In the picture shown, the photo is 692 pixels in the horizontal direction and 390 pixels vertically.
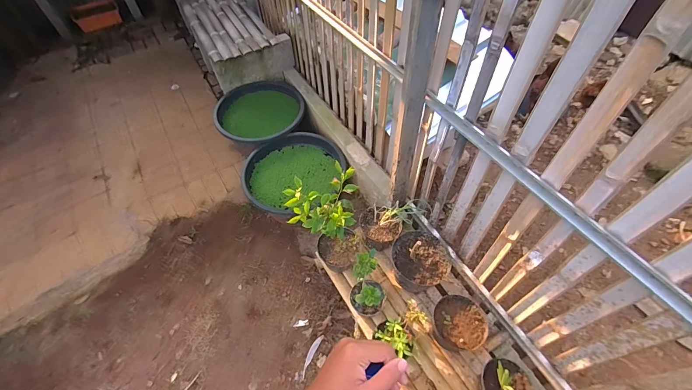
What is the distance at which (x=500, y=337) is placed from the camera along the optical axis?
3.903ft

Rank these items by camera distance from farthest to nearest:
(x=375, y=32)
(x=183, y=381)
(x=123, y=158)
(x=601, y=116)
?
(x=123, y=158)
(x=183, y=381)
(x=375, y=32)
(x=601, y=116)

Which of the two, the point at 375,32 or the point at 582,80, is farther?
the point at 375,32

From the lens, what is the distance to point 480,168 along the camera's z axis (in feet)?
3.38

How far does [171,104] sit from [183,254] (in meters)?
1.27

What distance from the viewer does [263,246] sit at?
1.74 m

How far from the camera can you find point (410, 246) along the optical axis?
126.7 cm

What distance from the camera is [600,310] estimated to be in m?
0.82

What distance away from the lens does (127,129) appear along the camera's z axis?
2251 mm

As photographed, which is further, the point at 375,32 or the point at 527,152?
the point at 375,32

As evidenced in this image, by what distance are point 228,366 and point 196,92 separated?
2.00 meters

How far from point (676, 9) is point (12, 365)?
2519mm

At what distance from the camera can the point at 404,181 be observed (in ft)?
4.61

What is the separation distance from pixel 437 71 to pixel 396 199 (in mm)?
621

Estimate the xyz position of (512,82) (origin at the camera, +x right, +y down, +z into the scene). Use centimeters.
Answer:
(40.7, -27.6, 79.1)

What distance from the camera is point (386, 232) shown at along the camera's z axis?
4.395 ft

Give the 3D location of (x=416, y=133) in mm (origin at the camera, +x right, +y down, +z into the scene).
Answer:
(262, -228, 1203)

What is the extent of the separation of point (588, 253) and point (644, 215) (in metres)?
0.18

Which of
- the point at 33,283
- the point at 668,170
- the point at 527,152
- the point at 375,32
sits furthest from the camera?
the point at 33,283

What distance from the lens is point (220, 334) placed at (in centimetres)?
146.7

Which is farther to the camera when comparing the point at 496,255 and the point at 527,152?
the point at 496,255

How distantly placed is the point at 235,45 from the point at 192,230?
3.774 ft

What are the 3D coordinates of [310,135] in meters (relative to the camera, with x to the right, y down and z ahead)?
(-0.211, -0.355, 1.928)
